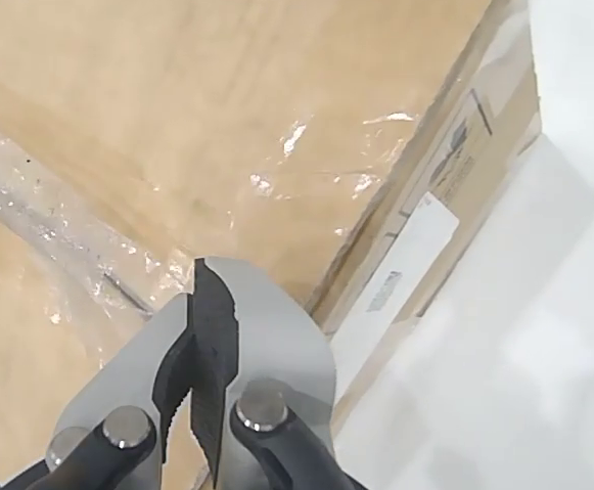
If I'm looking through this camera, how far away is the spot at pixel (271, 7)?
132 millimetres.
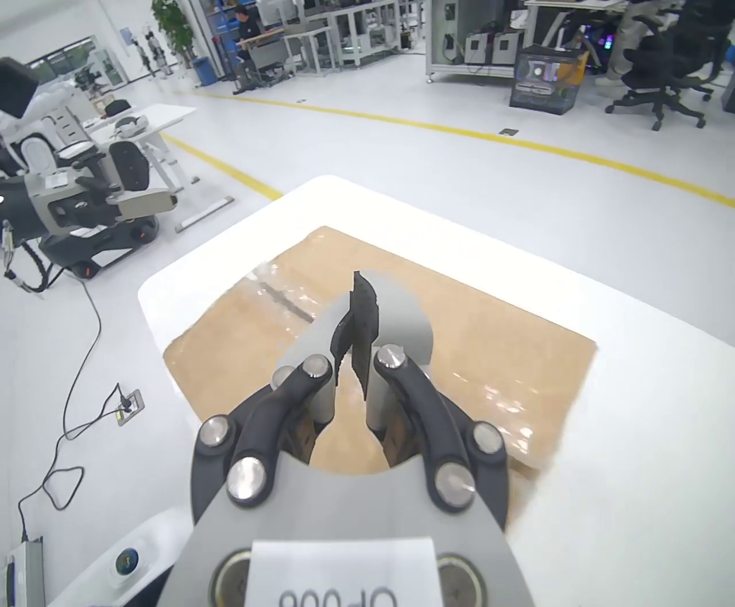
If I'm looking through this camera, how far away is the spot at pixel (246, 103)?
3926 millimetres.
